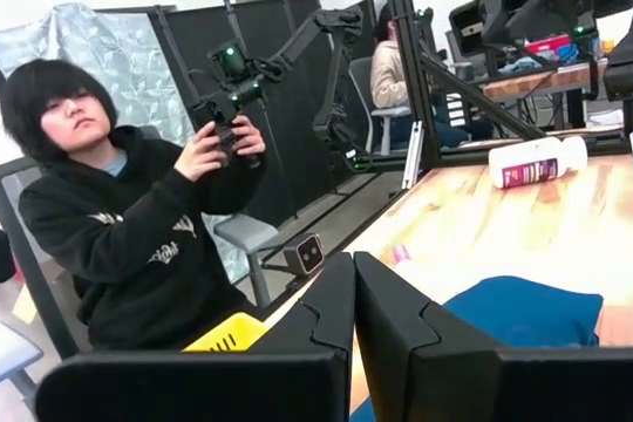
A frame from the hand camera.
In image coordinates, must the cap seen at (573, 144) move up or down to reach the yellow basket seen at (239, 329)?
Answer:
Down
Does the width of the pill bottle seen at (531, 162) exceed 0.1 m?
Answer:
No
How does the yellow basket seen at (239, 329) compare with the pill bottle in distance from the camera? Answer farther or closer.
Answer:
Closer
